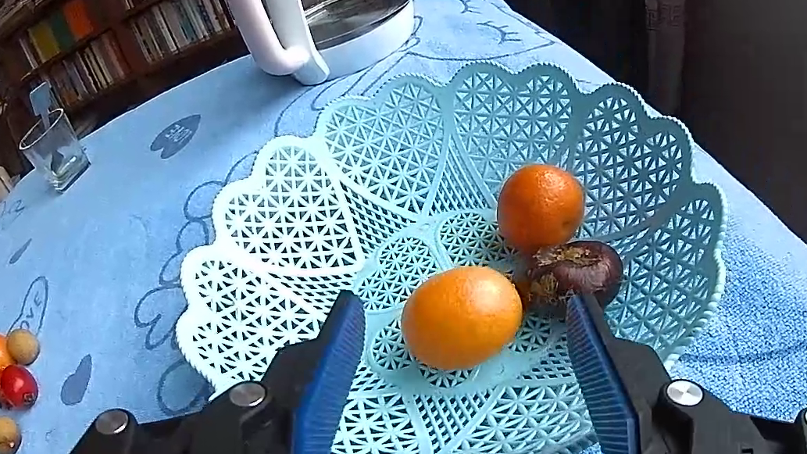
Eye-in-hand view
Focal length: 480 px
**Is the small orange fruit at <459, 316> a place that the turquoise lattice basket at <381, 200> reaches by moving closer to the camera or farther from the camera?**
closer

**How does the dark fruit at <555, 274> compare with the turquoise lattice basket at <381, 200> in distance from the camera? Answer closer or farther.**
closer

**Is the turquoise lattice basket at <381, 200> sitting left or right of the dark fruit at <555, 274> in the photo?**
left

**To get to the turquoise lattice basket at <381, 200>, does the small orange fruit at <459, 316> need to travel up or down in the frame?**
up

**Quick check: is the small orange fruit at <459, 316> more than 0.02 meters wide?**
yes

